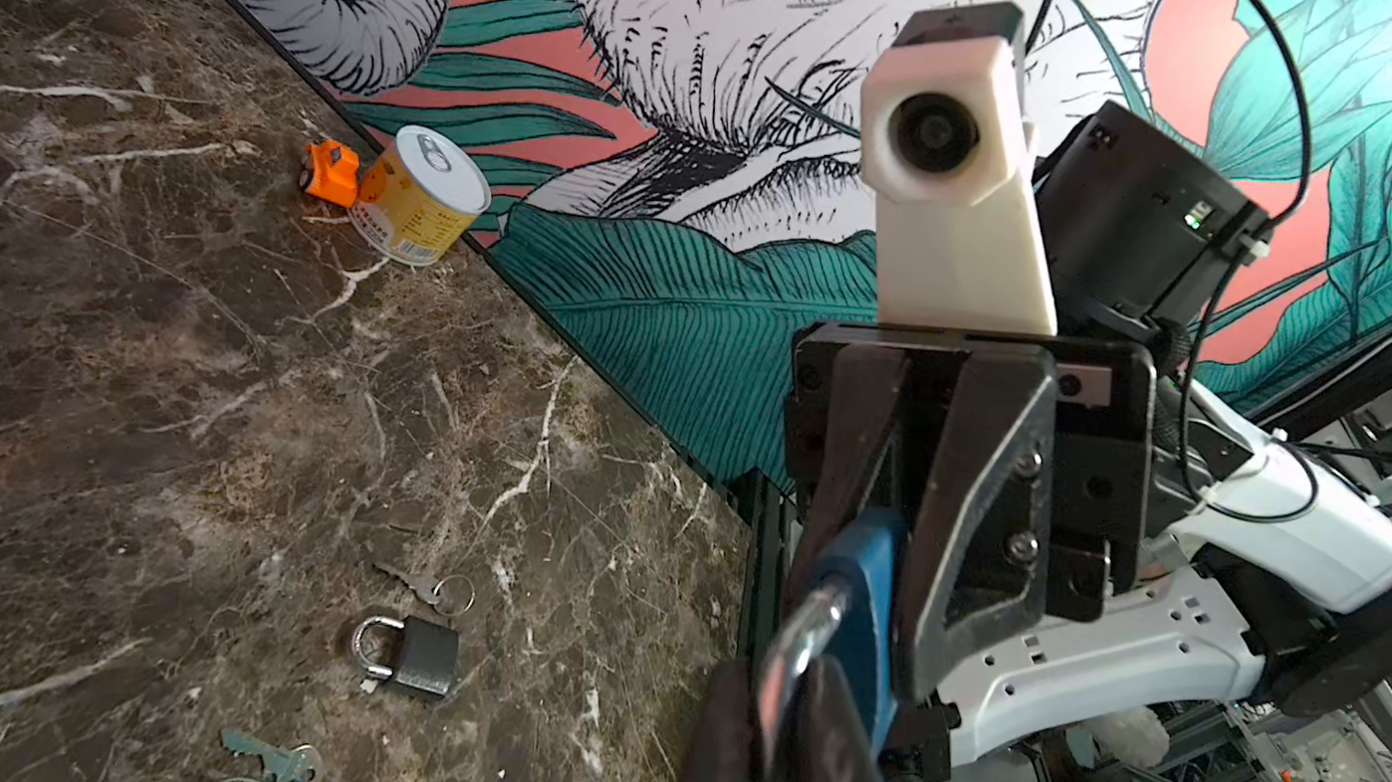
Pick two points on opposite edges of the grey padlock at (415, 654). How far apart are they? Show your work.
True size ≈ 5.1 cm
Opposite edges: (351, 633), (456, 668)
Size in the image = √((456 - 351)² + (668 - 633)²) = 111 px
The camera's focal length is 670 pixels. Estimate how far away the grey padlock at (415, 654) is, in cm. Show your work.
Distance from the camera = focal length × true size / size in the image = 670 × 5.1 / 111 = 30.8 cm
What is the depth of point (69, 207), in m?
0.333
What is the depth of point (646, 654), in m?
0.464
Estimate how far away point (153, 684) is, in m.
0.257
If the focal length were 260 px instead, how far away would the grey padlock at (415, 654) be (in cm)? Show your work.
Distance from the camera = focal length × true size / size in the image = 260 × 5.1 / 111 = 11.9 cm
